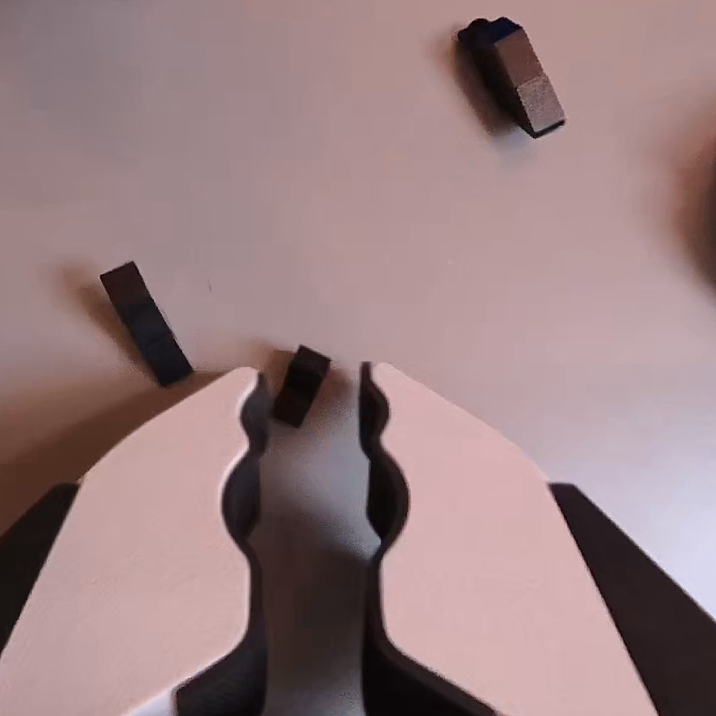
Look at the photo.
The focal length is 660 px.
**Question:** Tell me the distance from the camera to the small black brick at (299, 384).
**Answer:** roughly 5.8 inches

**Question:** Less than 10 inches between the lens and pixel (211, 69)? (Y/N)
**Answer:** Y

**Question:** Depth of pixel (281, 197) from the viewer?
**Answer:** roughly 6.2 inches

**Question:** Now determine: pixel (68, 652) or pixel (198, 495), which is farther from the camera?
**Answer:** pixel (198, 495)

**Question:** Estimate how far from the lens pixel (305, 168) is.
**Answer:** roughly 6.3 inches

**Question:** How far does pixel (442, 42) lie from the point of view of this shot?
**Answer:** roughly 6.6 inches

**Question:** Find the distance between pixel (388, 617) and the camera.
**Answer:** roughly 2.9 inches

